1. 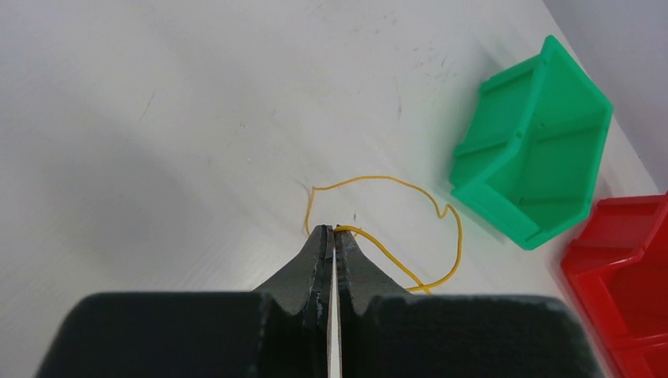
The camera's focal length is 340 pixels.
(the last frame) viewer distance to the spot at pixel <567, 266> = 41 cm
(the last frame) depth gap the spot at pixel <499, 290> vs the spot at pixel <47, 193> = 16 cm
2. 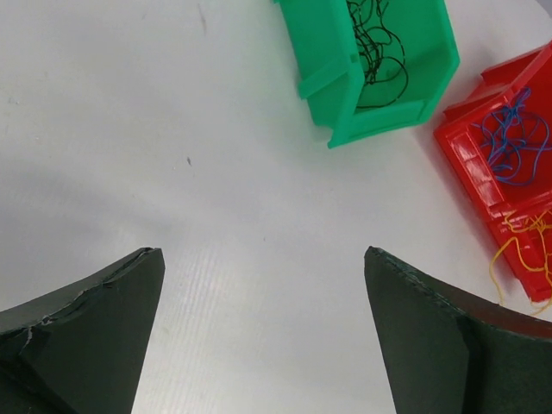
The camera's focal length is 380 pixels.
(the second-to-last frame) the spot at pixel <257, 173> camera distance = 28 cm
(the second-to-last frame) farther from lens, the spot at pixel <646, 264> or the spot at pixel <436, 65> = the spot at pixel <646, 264>
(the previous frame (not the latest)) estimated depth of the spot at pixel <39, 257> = 21 cm
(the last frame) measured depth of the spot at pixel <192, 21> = 31 cm
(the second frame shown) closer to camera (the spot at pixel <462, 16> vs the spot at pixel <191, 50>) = the spot at pixel <191, 50>
